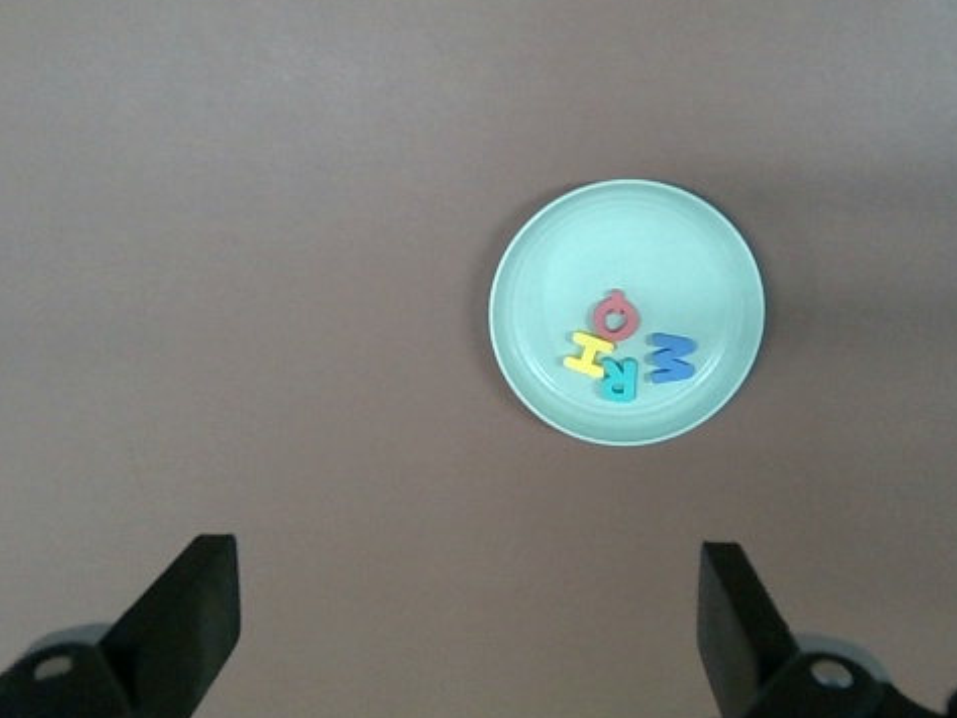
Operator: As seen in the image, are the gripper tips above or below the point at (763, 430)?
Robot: Below
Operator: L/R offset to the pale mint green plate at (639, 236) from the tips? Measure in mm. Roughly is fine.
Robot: Right: 97 millimeters
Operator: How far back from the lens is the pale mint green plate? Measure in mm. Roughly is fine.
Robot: 580 millimeters
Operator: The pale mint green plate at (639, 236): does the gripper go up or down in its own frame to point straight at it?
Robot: Up
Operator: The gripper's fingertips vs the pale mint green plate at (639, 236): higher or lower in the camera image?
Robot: Lower
